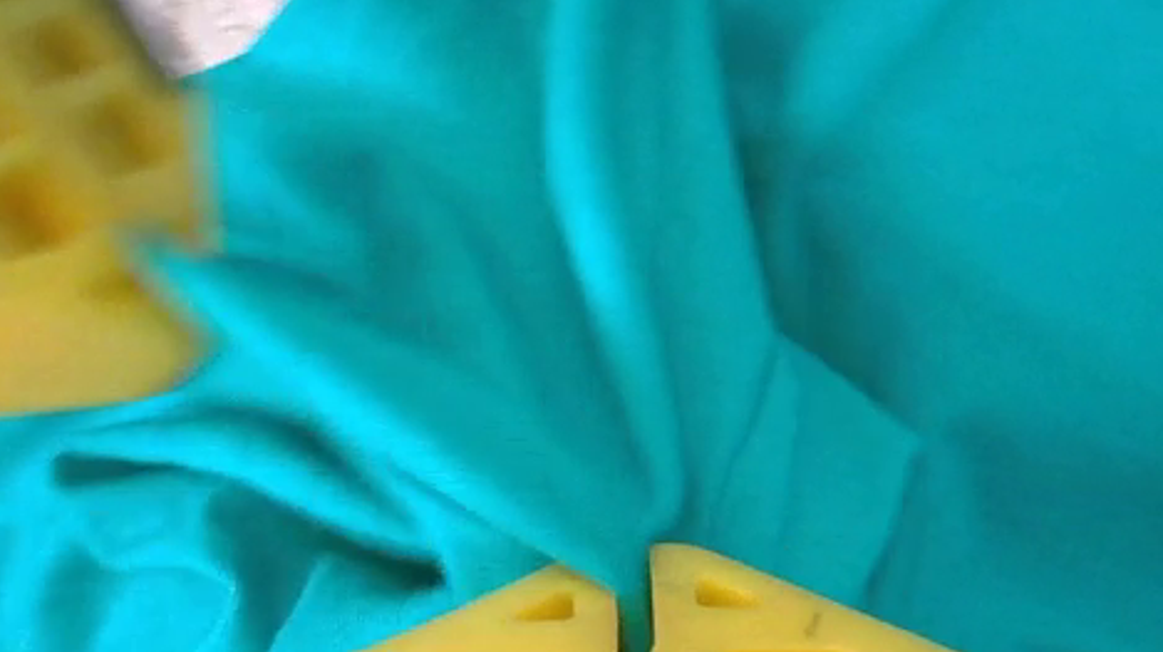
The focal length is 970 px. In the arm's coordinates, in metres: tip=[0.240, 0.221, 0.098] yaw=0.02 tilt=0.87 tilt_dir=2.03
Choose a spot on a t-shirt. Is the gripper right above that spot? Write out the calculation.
T-shirt: pixel (998, 85)
Spot straight below the gripper: (817, 584)
Error right in the picture ≈ 0.035 m
Error up in the picture ≈ 0.075 m
Picture right, in the arm's axes = (cos(yaw), sin(yaw)) = (cos(0.02), sin(0.02)) = (1.000, 0.020)
Picture up, in the arm's axes = (-sin(yaw), cos(yaw)) = (-0.020, 1.000)
Move = error right · picture right + error up · picture up = 0.035 · (1.000, 0.020) + 0.075 · (-0.020, 1.000) = (0.034, 0.076) m
New position = tip + move = (0.240, 0.221) + (0.034, 0.076) = (0.274, 0.297) m
Distance to move = √(0.034² + 0.076²) = 0.083 m
Lined up (within 0.02 m)? 0.083 ≥ 0.02, so no
